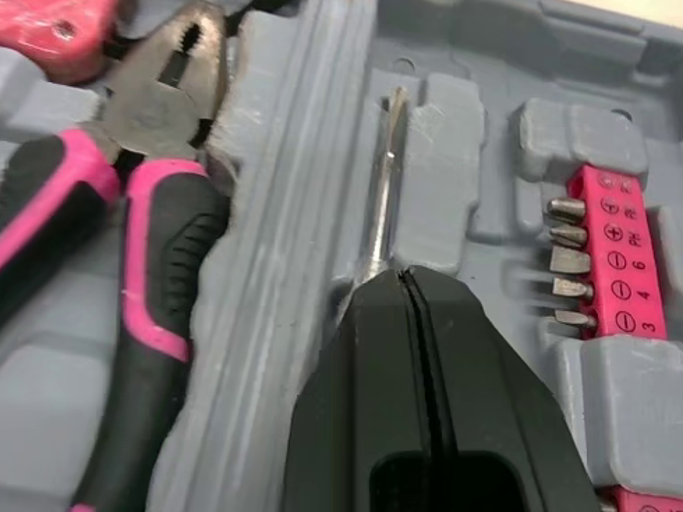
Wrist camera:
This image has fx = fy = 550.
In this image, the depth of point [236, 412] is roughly 9.9 centimeters.
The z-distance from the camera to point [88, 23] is 13.8 centimeters.
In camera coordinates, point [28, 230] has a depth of 10.8 centimeters.
